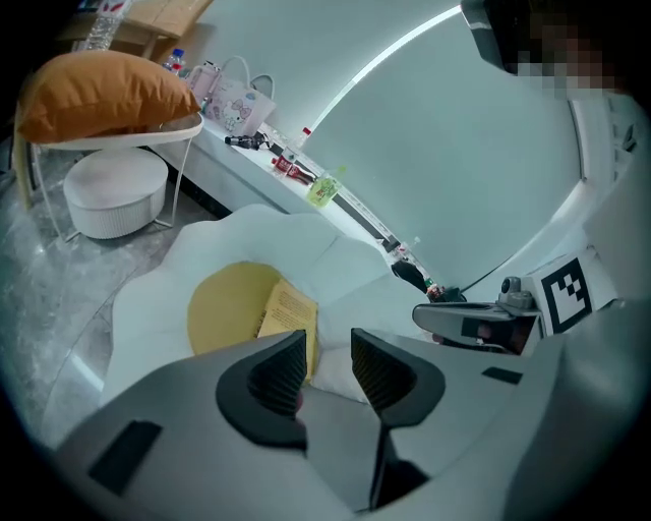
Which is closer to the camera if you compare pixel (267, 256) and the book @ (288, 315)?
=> The book @ (288, 315).
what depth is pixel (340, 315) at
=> 47.9 cm.
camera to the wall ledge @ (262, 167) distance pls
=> 55.8 cm.
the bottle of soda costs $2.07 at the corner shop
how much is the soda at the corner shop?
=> $2.07
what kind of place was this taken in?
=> an indoor room, like a lounge
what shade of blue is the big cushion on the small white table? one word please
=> orange
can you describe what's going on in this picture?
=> a gripper with two dark ridged fingers is pointed at a white padded seat with a round yellowish cushion and a yellow book-like item on it. behind it, bottles and a light pink bag sit along a white ledge by the wall. on the left there's a small white table holding a cushion, with a round white pouf underneath.
